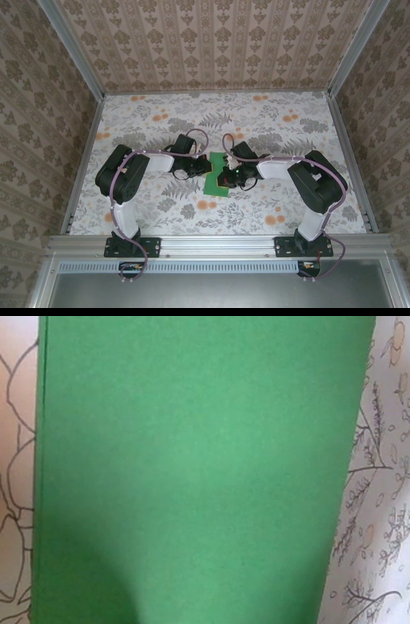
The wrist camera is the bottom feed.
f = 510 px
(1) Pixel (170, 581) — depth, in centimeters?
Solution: 9.9cm
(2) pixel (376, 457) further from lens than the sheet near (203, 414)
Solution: yes
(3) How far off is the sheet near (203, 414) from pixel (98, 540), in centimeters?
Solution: 3.1cm
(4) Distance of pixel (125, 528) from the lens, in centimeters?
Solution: 8.6cm
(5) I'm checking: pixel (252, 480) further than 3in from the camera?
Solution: yes
